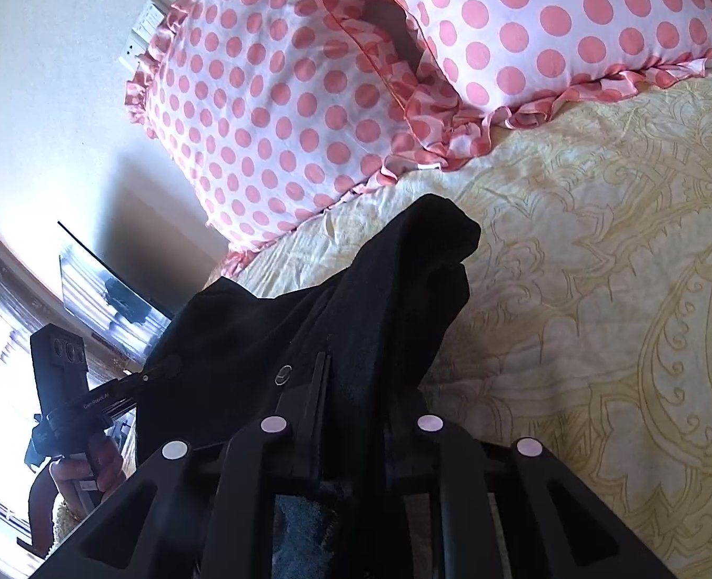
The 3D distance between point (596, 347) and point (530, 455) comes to 8.3 centimeters.
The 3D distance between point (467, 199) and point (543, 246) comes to 9.4 centimeters.
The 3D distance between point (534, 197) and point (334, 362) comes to 17.4 centimeters.
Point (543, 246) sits 16.7 centimeters from the camera.
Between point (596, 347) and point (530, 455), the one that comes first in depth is point (530, 455).
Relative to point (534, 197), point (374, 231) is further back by 12.5 centimeters.
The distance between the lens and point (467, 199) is 24.5 centimeters.
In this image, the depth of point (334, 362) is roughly 11.1 centimeters.
